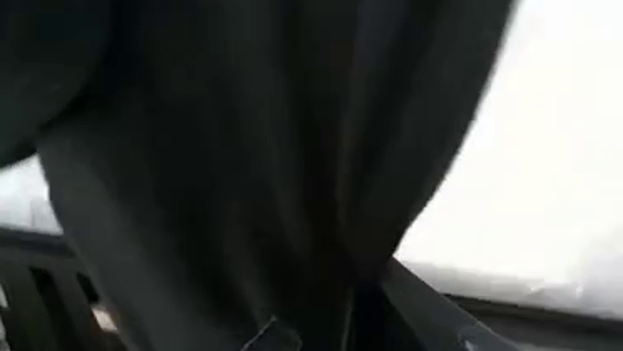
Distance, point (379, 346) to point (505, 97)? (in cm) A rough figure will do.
Roughly 9 cm
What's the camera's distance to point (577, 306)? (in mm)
Roughly 176 mm
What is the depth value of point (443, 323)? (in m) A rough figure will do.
Roughly 0.07 m
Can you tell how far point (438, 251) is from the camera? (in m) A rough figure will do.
Roughly 0.18 m
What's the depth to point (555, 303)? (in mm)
Roughly 178 mm
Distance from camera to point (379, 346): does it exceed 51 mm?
Yes
